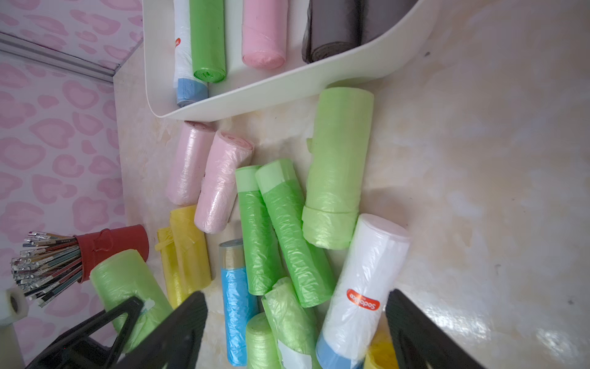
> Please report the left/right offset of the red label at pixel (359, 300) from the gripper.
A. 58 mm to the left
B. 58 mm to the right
B
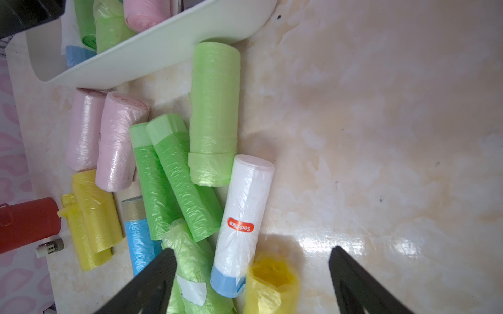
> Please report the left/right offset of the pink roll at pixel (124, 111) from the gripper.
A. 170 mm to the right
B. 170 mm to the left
B
